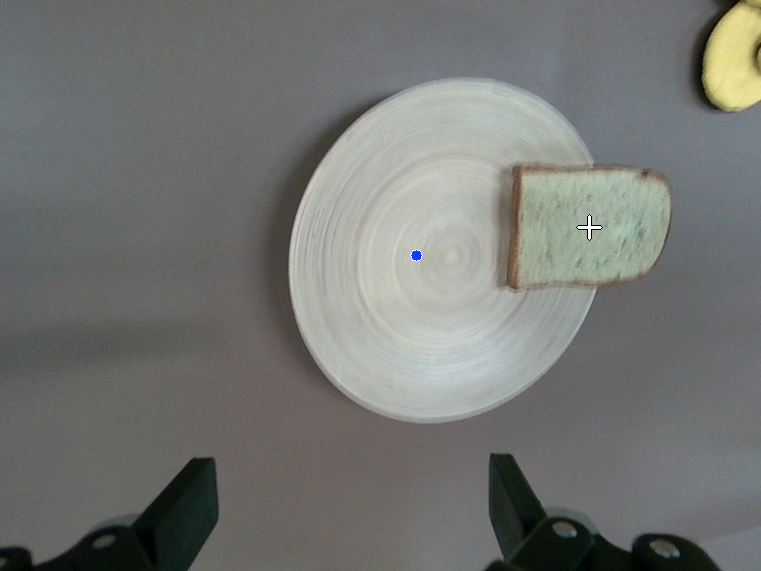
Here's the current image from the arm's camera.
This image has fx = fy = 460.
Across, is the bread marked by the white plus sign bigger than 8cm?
yes
